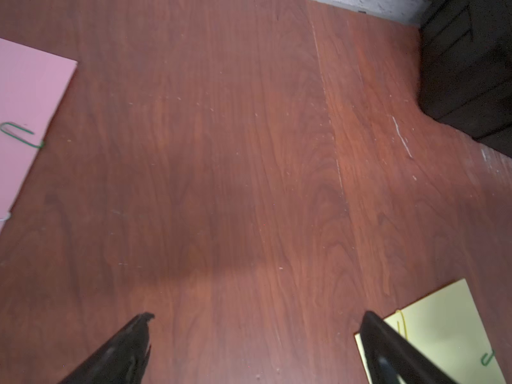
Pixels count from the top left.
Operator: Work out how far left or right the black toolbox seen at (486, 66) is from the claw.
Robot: 23.0 cm right
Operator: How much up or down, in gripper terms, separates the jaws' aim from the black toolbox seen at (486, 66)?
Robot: 10.1 cm up
